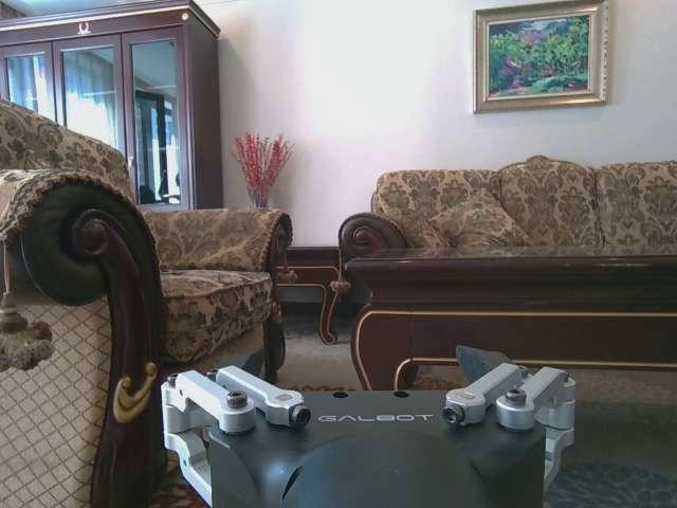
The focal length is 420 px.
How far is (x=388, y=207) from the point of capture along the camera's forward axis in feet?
7.12

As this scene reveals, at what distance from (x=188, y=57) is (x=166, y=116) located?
40.1 centimetres

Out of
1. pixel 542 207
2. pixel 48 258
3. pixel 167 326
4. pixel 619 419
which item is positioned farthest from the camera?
pixel 542 207

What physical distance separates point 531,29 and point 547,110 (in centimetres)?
52.2

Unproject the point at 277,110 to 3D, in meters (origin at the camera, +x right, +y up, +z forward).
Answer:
(-0.437, 1.059, 2.955)

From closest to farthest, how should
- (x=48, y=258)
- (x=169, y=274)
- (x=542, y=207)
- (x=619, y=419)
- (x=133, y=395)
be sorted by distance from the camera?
(x=48, y=258) < (x=133, y=395) < (x=169, y=274) < (x=619, y=419) < (x=542, y=207)

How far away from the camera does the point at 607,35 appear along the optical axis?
2538 millimetres

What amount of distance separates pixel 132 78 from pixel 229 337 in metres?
2.40

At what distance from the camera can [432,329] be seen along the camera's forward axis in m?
0.80

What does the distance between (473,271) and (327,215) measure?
2.23 metres

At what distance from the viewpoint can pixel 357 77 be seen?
2.84 metres

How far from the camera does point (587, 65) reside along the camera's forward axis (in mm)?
2575

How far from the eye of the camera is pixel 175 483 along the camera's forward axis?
0.94 meters

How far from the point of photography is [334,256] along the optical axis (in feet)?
6.86

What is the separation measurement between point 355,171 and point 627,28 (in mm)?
1880

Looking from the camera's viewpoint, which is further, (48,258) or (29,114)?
(29,114)

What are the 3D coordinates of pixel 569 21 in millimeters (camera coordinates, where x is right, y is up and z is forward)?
(1439, 1486, 2575)

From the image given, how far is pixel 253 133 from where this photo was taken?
3.00m

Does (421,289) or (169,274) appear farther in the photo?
(169,274)

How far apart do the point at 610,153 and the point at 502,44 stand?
0.97 meters

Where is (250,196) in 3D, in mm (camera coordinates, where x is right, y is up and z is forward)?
(-612, 435, 2867)

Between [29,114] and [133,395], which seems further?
[29,114]

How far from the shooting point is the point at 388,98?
281.4 centimetres
